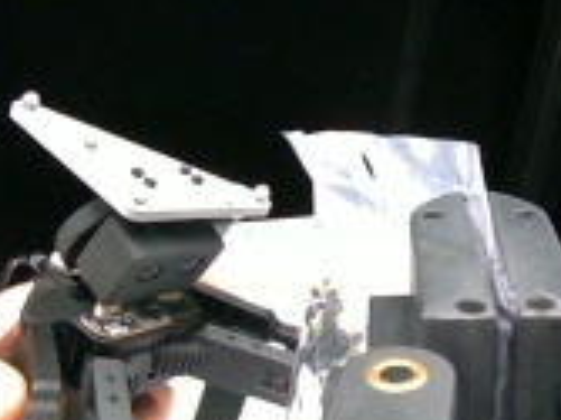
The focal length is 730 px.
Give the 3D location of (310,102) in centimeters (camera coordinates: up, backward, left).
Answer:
(19.8, -135.9, -6.1)

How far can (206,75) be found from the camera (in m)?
1.26

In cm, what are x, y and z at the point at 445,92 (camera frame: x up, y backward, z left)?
(24.3, -147.4, -34.1)

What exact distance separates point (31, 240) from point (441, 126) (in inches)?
31.38

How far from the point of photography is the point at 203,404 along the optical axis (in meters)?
0.30

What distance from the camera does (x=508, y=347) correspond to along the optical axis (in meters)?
0.08

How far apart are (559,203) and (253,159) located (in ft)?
2.42

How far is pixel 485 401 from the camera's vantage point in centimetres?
7.7

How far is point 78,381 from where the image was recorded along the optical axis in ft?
0.85

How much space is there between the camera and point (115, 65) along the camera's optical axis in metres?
1.20

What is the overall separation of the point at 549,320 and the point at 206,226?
0.22m

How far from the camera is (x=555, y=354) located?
7.5 centimetres

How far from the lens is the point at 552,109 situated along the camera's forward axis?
1503 mm

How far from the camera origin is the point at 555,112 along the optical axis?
150.8cm

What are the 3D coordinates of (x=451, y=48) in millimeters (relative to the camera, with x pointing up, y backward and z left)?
(327, -1442, -348)

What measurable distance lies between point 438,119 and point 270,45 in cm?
41.0
